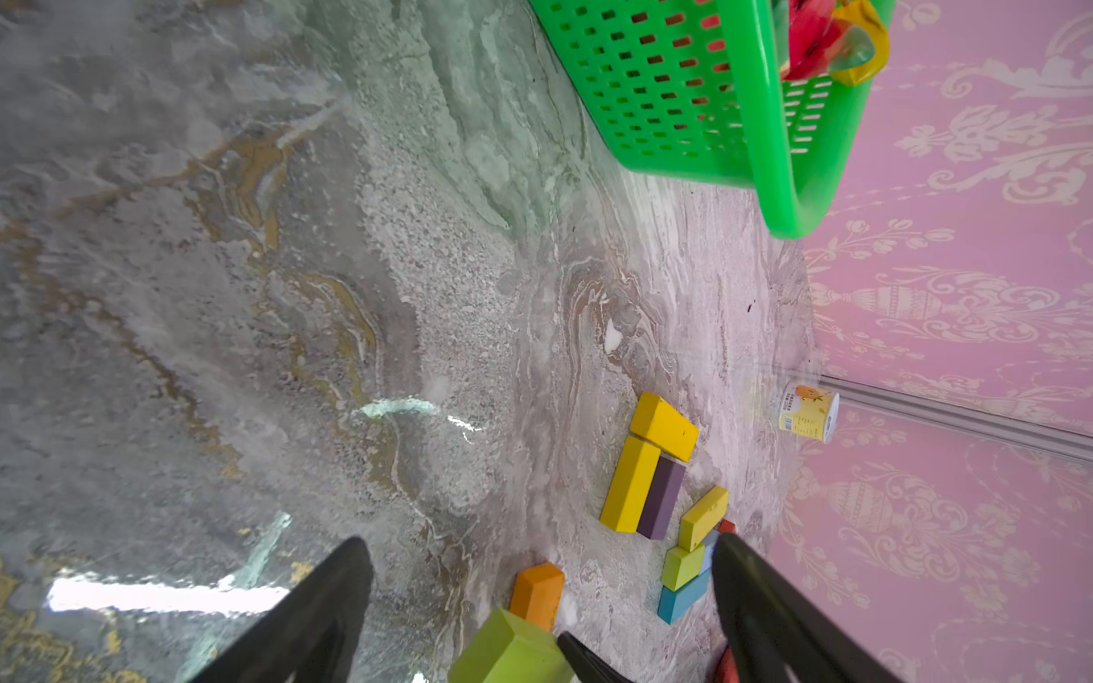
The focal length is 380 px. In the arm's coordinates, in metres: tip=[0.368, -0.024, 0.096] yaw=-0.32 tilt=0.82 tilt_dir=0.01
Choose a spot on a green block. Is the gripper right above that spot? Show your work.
Green block: at (514, 650)
Going straight down, the gripper lands at: (394, 437)
Error right in the picture ~ 0.018 m
Error up in the picture ~ -0.074 m
Picture right, in the arm's axes = (cos(yaw), sin(yaw)) = (cos(-0.32), sin(-0.32)) = (0.949, -0.315)
Picture up, in the arm's axes = (-sin(yaw), cos(yaw)) = (0.315, 0.949)
Move = error right * picture right + error up * picture up = 0.018 * (0.949, -0.315) + (-0.074) * (0.315, 0.949) = (-0.006, -0.076) m
Target = tip + move = (0.368, -0.024) + (-0.006, -0.076) = (0.362, -0.100) m
Distance to move = sqrt((-0.006)**2 + (-0.076)**2) = 0.076 m
Lined up (within 0.02 m)? 0.076 >= 0.02, so no
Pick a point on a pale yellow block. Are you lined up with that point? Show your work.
Pale yellow block: at (703, 515)
Going straight down, the gripper lands at: (394, 437)
Error right in the picture ~ 0.296 m
Error up in the picture ~ -0.185 m
Picture right, in the arm's axes = (cos(yaw), sin(yaw)) = (cos(-0.32), sin(-0.32)) = (0.949, -0.315)
Picture up, in the arm's axes = (-sin(yaw), cos(yaw)) = (0.315, 0.949)
Move = error right * picture right + error up * picture up = 0.296 * (0.949, -0.315) + (-0.185) * (0.315, 0.949) = (0.223, -0.269) m
Target = tip + move = (0.368, -0.024) + (0.223, -0.269) = (0.591, -0.293) m
Distance to move = sqrt(0.223**2 + (-0.269)**2) = 0.349 m
Lined up (within 0.02 m)? 0.349 >= 0.02, so no
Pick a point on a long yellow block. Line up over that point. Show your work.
Long yellow block: at (635, 468)
Going straight down, the gripper lands at: (394, 437)
Error right in the picture ~ 0.160 m
Error up in the picture ~ -0.076 m
Picture right, in the arm's axes = (cos(yaw), sin(yaw)) = (cos(-0.32), sin(-0.32)) = (0.949, -0.315)
Picture up, in the arm's axes = (-sin(yaw), cos(yaw)) = (0.315, 0.949)
Move = error right * picture right + error up * picture up = 0.160 * (0.949, -0.315) + (-0.076) * (0.315, 0.949) = (0.128, -0.123) m
Target = tip + move = (0.368, -0.024) + (0.128, -0.123) = (0.496, -0.147) m
Distance to move = sqrt(0.128**2 + (-0.123)**2) = 0.178 m
Lined up to begin with (within 0.02 m)? 0.178 >= 0.02, so no
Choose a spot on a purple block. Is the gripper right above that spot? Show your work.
Purple block: at (666, 485)
Going straight down, the gripper lands at: (394, 437)
Error right in the picture ~ 0.210 m
Error up in the picture ~ -0.112 m
Picture right, in the arm's axes = (cos(yaw), sin(yaw)) = (cos(-0.32), sin(-0.32)) = (0.949, -0.315)
Picture up, in the arm's axes = (-sin(yaw), cos(yaw)) = (0.315, 0.949)
Move = error right * picture right + error up * picture up = 0.210 * (0.949, -0.315) + (-0.112) * (0.315, 0.949) = (0.164, -0.172) m
Target = tip + move = (0.368, -0.024) + (0.164, -0.172) = (0.532, -0.196) m
Distance to move = sqrt(0.164**2 + (-0.172)**2) = 0.238 m
Lined up (within 0.02 m)? 0.238 >= 0.02, so no
